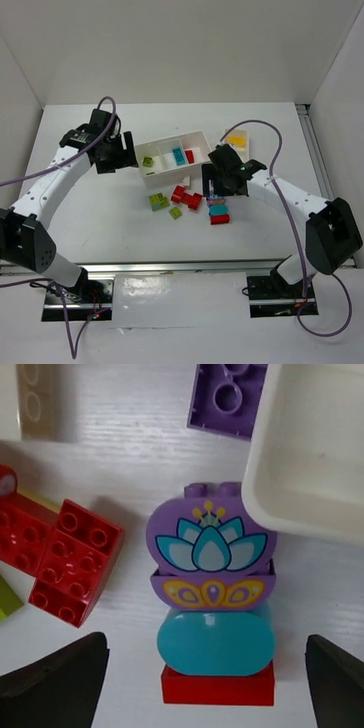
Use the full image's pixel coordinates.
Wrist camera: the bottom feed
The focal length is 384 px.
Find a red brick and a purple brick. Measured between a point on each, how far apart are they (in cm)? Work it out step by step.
Red brick: at (218, 687), depth ≈ 21.2 cm
Purple brick: at (231, 396), depth ≈ 17.0 cm
Offset across the image ≈ 14.0 cm
Depth offset = 21.2 - 17.0 = 4.2 cm
Straight-line distance = √(offset across the image² + depth offset²) = √(14.0² + 4.2²) = 14.6 cm
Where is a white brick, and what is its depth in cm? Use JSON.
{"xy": [18, 403], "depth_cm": 16.9}
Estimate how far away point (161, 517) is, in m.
0.181
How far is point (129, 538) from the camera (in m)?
0.218
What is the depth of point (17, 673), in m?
0.101
